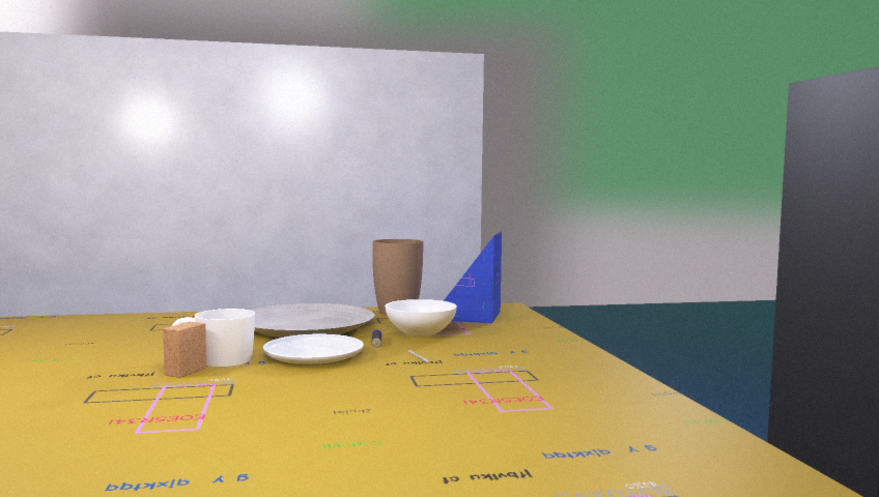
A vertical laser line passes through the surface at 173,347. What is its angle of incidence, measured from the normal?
About 90°.
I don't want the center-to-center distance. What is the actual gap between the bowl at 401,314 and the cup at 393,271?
About 77 millimeters.
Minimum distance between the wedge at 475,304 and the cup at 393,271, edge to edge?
About 34 millimeters.
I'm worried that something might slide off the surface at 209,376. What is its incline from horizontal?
About 0°.
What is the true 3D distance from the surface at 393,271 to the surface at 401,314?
About 176 millimeters.
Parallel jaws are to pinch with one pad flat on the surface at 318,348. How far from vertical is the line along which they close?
About 1°.
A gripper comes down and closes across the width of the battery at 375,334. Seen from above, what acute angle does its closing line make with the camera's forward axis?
About 86°.
